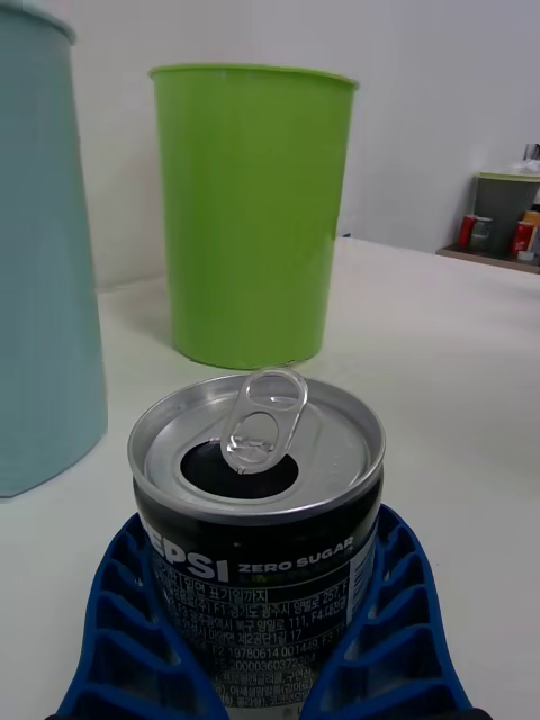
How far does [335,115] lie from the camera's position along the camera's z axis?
31.4cm

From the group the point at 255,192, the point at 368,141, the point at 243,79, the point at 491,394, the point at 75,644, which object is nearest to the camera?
the point at 75,644

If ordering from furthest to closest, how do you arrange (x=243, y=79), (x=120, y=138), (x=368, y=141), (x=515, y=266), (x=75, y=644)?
(x=515, y=266) > (x=368, y=141) > (x=120, y=138) > (x=243, y=79) > (x=75, y=644)

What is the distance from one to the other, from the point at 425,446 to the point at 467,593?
0.109m

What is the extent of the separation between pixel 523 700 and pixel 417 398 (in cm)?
21.4

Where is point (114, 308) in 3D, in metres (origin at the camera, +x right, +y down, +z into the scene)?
(-0.178, -0.062, 0.509)

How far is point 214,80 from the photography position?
28.9 centimetres

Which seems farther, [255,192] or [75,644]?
[255,192]

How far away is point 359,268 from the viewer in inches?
28.42

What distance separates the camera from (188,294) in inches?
14.68

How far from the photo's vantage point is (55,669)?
162 millimetres

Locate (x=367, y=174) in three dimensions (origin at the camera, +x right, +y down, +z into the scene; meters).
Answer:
(0.211, -0.400, 0.940)

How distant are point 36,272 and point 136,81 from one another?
41.2 cm

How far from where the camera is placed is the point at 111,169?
1.707ft

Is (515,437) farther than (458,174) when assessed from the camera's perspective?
No

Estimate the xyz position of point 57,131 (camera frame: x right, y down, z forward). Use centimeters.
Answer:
(-9.7, -10.7, 20.2)

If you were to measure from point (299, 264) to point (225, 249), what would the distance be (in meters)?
0.061

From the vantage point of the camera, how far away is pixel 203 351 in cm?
38.7

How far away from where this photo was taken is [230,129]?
30.1 centimetres

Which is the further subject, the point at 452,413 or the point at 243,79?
the point at 452,413

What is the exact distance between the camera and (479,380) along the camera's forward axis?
0.380 meters

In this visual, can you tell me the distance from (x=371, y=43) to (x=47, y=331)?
2.829 ft

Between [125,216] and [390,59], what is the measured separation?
660mm
